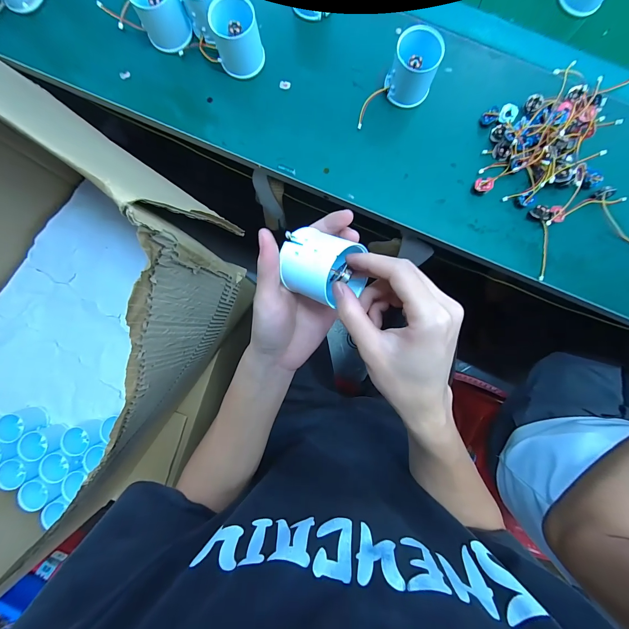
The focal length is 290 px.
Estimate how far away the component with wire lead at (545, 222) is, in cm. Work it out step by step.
Opposite edges: (533, 207), (544, 278)
True size ~ 8.8 cm
Apparent size = sqrt((544 - 533)**2 + (278 - 207)**2) = 72 px
Depth = focal length * true size / apparent size = 290 * 8.8 / 72 = 35.4 cm
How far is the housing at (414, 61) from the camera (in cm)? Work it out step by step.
Opposite edges: (428, 25), (401, 108)
True size ~ 10.3 cm
Apparent size = sqrt((428 - 401)**2 + (108 - 25)**2) = 87 px
Depth = focal length * true size / apparent size = 290 * 10.3 / 87 = 34.3 cm
